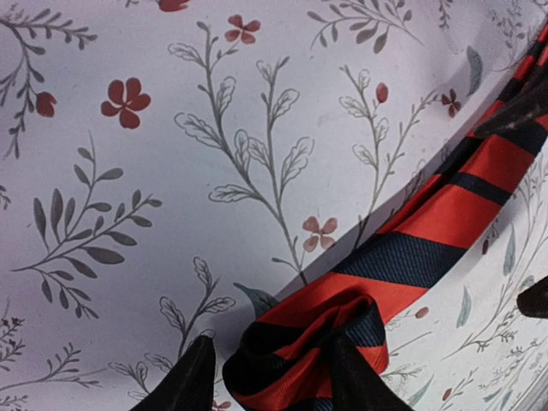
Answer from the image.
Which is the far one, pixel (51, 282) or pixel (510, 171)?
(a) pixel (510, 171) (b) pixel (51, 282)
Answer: (a)
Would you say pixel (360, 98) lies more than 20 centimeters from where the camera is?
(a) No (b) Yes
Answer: (a)
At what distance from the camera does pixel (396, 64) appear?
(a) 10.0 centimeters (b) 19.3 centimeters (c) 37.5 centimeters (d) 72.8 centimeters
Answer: (a)
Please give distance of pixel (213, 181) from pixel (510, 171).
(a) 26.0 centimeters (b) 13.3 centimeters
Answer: (b)
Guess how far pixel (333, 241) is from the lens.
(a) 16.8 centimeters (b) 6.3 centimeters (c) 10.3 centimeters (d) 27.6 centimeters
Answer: (c)
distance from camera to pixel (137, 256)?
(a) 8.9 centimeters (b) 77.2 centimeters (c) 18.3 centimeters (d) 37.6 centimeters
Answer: (a)
